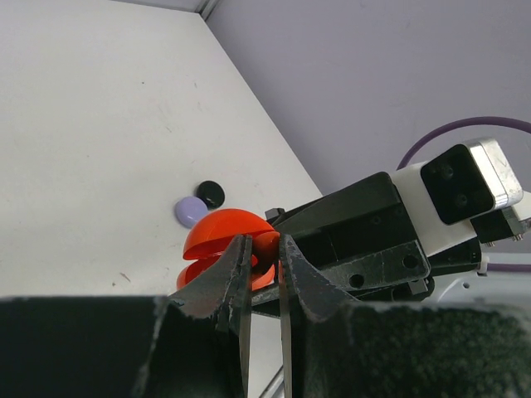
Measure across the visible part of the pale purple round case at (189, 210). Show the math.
Actual size ~ 4.7 cm
Endpoints: (178, 221), (201, 200)
Size in pixels = sqrt((201 - 178)**2 + (221 - 200)**2) = 31 px
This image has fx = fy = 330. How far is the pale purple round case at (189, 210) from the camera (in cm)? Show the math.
Distance = focal length * actual size / size in pixels = 330 * 4.7 / 31 = 50.0 cm
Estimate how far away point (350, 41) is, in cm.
65.9
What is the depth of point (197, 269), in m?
0.150
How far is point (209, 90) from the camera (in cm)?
67.1
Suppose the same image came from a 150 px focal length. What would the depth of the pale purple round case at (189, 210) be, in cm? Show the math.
Distance = focal length * actual size / size in pixels = 150 * 4.7 / 31 = 22.7 cm
